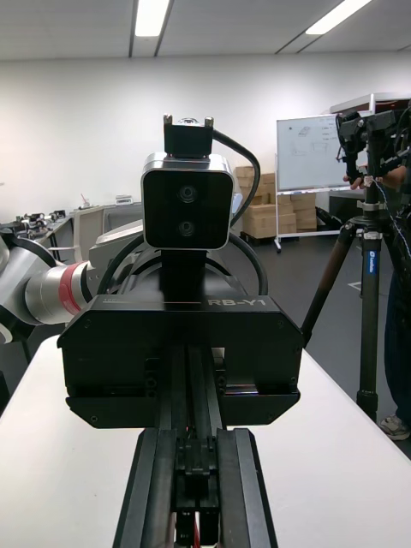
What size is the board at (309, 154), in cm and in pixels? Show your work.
True size ≈ 87.8 cm
Endpoints: (307, 119), (312, 189)
Apparent size = √((312 - 307)² + (189 - 119)²) = 70 px
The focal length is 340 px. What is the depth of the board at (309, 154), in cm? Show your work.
Distance = focal length × true size / apparent size = 340 × 87.8 / 70 = 426.5 cm
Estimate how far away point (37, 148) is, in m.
4.472
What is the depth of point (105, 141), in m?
4.594
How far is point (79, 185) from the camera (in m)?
4.650
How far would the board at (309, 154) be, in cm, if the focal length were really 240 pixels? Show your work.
Distance = focal length × true size / apparent size = 240 × 87.8 / 70 = 301.0 cm
